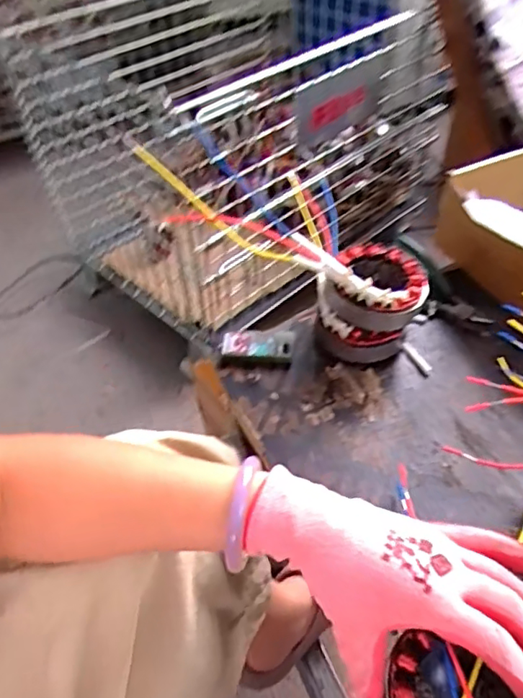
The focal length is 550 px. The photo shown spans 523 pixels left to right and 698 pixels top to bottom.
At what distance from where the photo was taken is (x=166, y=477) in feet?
1.101

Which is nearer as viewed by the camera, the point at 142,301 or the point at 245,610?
the point at 245,610

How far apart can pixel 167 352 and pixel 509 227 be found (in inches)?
36.25

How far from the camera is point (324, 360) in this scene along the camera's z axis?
0.513 m

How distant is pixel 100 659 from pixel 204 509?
12.9cm

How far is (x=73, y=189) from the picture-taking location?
1461mm

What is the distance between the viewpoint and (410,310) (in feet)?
1.511

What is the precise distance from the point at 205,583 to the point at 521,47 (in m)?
1.147

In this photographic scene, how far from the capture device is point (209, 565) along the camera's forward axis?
1.436 feet

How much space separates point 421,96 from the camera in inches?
46.81

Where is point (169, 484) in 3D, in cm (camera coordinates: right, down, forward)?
(-5.6, 8.3, 33.6)

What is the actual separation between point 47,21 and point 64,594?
1.418 meters

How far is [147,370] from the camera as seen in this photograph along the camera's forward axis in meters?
1.308

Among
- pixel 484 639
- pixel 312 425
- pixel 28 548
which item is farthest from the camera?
pixel 312 425

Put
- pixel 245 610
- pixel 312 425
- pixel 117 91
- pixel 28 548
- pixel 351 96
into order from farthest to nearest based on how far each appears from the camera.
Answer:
pixel 117 91
pixel 351 96
pixel 245 610
pixel 312 425
pixel 28 548

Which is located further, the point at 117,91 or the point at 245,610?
the point at 117,91

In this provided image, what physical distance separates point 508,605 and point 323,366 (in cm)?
25.2

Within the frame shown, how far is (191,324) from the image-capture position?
1.156 metres

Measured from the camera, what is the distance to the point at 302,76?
95.9 centimetres

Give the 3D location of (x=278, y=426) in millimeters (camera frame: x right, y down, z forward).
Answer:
(14, 66, 465)

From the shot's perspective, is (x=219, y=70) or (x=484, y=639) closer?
(x=484, y=639)

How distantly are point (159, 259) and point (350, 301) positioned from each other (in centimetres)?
81.4

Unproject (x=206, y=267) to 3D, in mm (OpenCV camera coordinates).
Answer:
(-101, -150, 1000)
